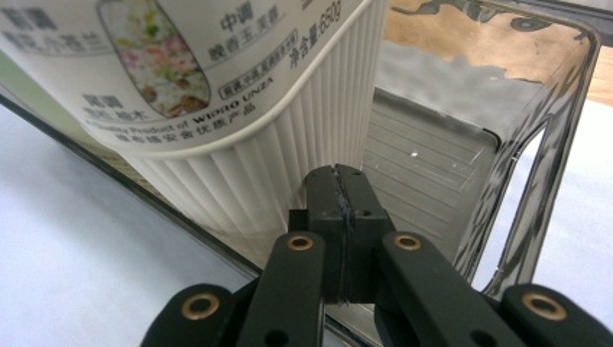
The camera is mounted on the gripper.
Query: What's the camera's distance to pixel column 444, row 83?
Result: Roughly 18.7 centimeters.
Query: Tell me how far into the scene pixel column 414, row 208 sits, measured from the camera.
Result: That's 17.5 centimeters.
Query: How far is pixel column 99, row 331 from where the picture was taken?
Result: I'd say 15.4 centimeters.
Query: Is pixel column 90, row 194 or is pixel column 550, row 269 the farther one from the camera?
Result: My answer is pixel column 90, row 194.
